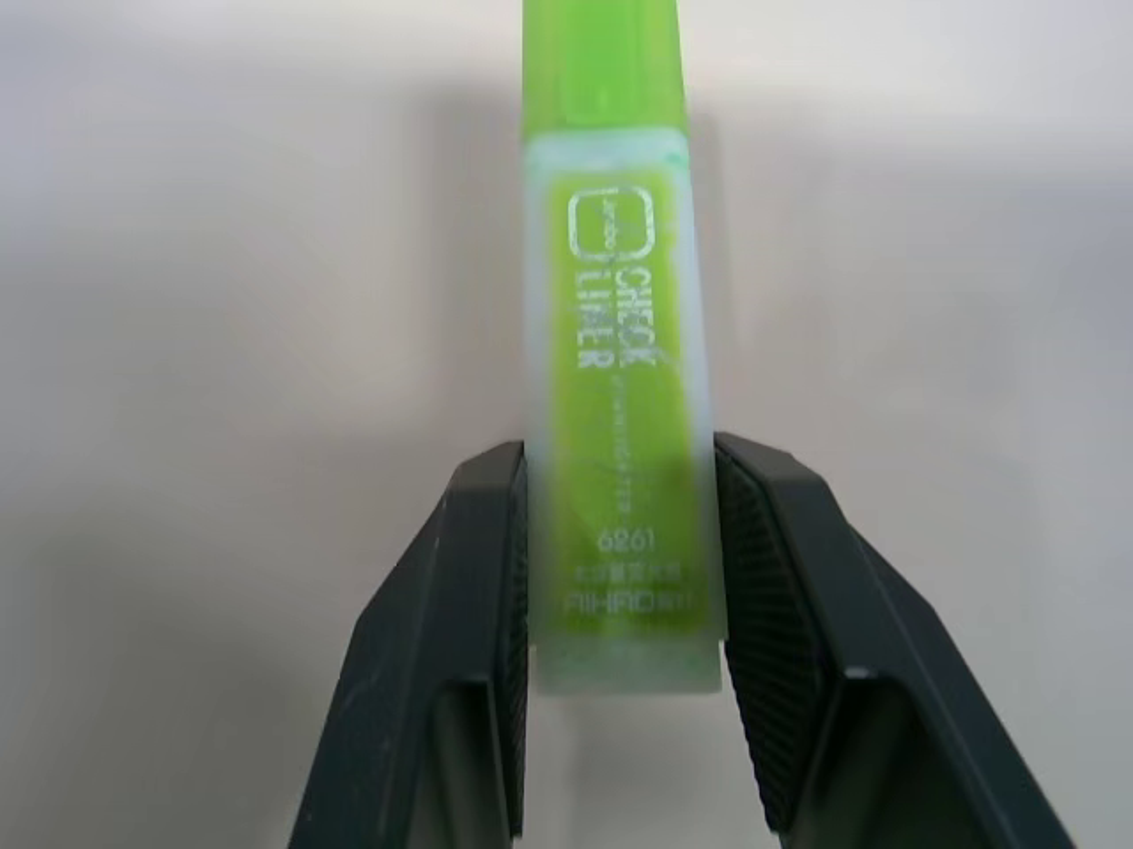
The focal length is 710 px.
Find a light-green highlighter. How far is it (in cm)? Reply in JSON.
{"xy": [613, 356], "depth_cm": 8.4}
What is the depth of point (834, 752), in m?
0.061
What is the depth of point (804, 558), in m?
0.064
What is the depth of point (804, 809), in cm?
6.5
